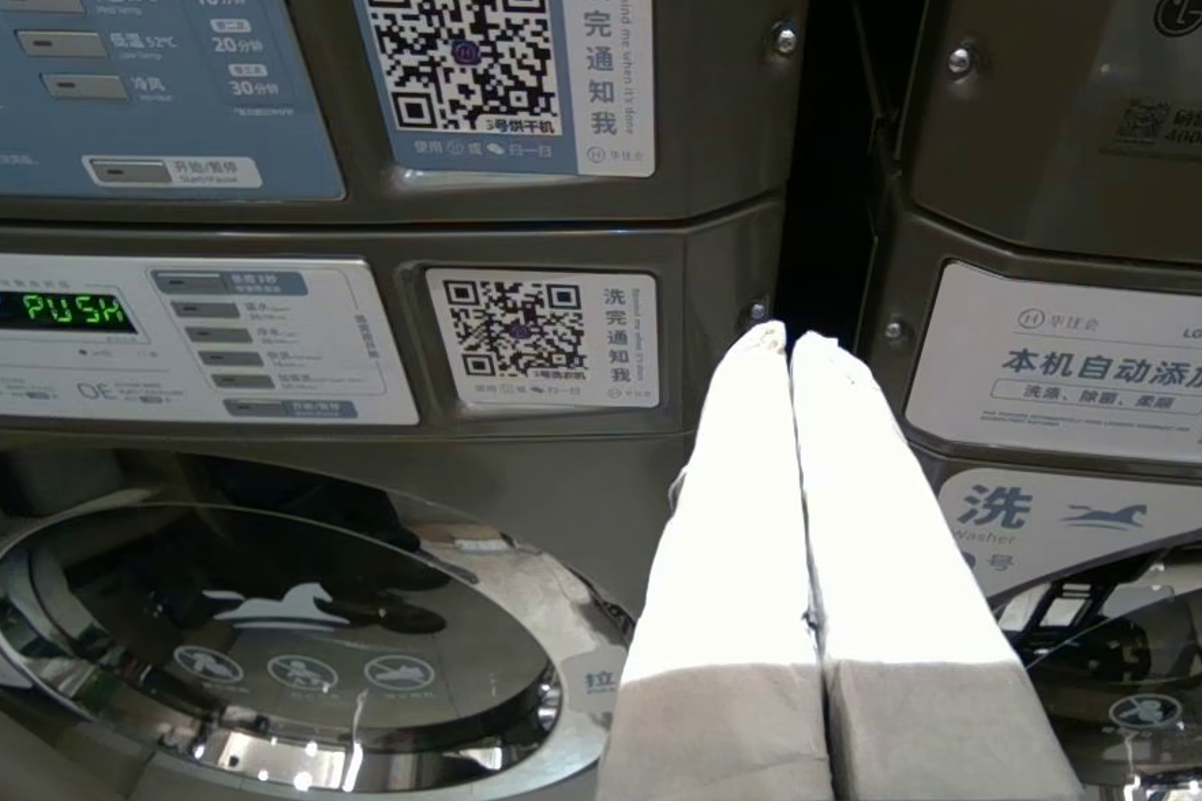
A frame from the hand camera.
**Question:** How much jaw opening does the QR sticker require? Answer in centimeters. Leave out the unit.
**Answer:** 10.0

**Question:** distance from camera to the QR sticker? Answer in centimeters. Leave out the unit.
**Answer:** 41.3

